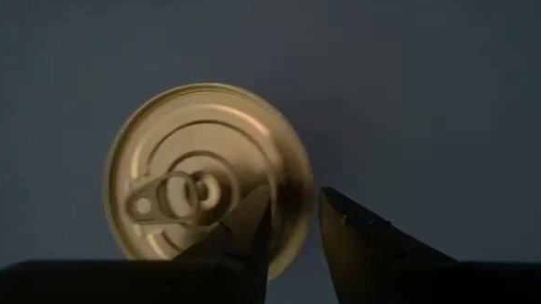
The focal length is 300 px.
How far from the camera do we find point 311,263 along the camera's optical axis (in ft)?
0.524

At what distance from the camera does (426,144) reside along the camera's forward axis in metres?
0.150

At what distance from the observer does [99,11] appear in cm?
17.5

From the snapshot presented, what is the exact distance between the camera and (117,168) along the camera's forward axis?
0.405 ft

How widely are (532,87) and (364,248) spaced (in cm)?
13.9

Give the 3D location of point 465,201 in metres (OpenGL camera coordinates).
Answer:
(0.098, -0.025, -0.148)

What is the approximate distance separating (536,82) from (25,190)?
0.951 ft

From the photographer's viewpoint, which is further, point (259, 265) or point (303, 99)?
point (303, 99)

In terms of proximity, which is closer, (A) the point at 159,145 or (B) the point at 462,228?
(A) the point at 159,145

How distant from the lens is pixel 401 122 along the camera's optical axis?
15.2cm

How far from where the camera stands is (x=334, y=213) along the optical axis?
8.7cm

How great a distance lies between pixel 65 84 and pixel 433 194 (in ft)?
0.713

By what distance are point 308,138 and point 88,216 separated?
139 millimetres

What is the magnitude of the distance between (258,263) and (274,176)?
3.8cm

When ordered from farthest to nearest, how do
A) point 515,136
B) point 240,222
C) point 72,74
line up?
1. point 72,74
2. point 515,136
3. point 240,222

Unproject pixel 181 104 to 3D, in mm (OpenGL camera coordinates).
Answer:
(-36, 19, -119)

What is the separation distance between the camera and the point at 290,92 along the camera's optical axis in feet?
0.523

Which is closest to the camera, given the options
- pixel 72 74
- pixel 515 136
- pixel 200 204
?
pixel 200 204

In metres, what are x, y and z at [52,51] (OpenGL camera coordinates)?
(-0.132, 0.061, -0.180)

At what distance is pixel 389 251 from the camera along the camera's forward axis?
62 millimetres

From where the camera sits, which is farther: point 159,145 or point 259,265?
point 159,145

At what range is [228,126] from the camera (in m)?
0.115

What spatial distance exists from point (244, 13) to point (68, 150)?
132 millimetres
